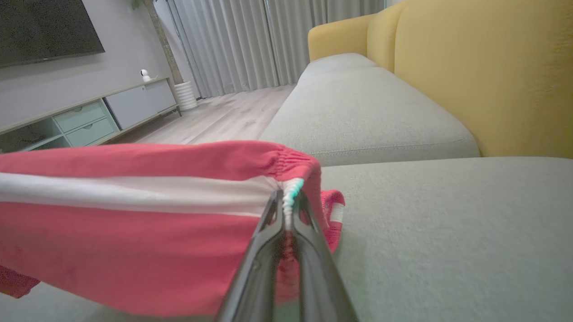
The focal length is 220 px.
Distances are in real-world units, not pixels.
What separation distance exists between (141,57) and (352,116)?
323.0 centimetres

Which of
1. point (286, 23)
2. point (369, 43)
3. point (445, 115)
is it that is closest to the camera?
point (445, 115)

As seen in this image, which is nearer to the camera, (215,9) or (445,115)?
(445,115)

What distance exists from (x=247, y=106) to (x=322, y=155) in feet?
7.834

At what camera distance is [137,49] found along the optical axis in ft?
9.269

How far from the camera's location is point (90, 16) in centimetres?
227.5

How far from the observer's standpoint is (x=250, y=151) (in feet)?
0.393

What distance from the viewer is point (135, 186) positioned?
0.129 meters

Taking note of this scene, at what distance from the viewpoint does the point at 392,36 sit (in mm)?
1352

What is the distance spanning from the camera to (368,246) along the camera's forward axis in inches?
8.43

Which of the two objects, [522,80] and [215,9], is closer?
[522,80]

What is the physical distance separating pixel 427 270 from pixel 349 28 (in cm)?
271.0

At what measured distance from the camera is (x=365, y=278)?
0.185 m

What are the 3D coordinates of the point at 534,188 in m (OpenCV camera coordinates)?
(0.300, 0.032, 0.254)

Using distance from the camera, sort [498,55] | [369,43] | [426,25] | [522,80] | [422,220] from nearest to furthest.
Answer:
[422,220] < [522,80] < [498,55] < [426,25] < [369,43]

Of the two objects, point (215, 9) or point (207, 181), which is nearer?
point (207, 181)

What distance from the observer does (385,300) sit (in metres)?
0.166

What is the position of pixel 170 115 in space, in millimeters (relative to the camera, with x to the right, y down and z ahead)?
(-1660, -656, 3224)

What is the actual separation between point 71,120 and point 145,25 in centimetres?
191.4

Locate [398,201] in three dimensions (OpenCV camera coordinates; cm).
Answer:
(13.7, 4.9, 26.8)

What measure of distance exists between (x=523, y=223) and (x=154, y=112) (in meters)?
2.988

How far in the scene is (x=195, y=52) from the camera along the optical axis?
3.751 m

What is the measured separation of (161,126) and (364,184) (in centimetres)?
292.9
